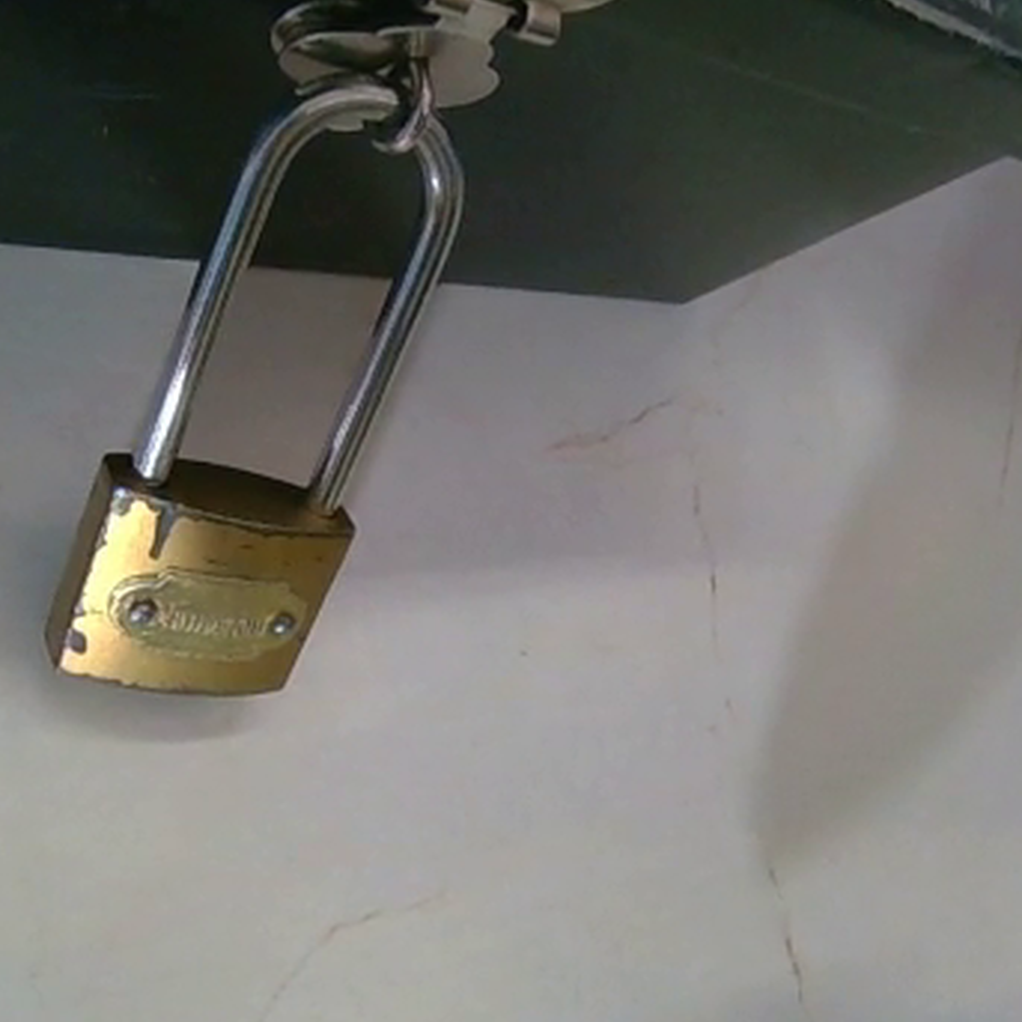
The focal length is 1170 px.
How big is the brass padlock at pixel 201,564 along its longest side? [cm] My estimate is 7.1 centimeters.
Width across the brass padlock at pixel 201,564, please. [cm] Looks like 2.4 centimeters.
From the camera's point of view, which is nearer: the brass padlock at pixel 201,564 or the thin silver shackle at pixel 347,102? Should be the thin silver shackle.
